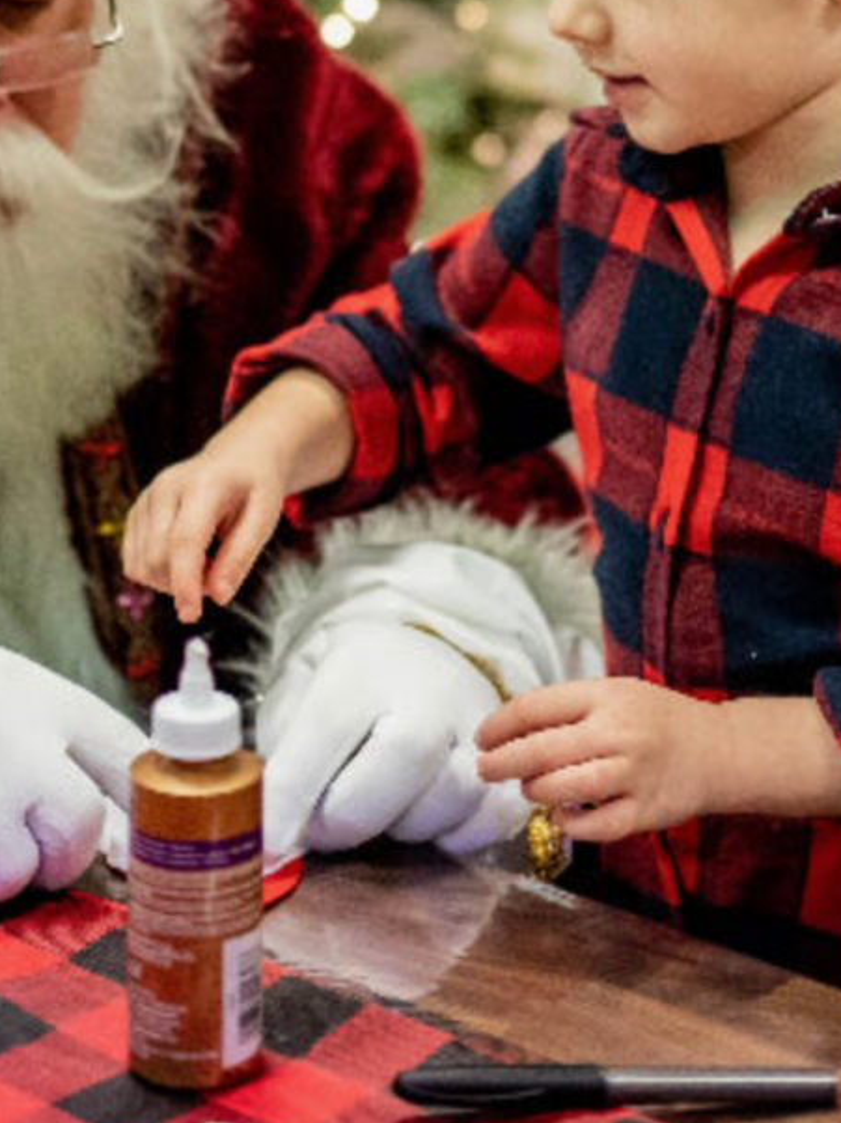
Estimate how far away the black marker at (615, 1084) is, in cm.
87.0
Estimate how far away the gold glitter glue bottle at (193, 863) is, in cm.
87.2
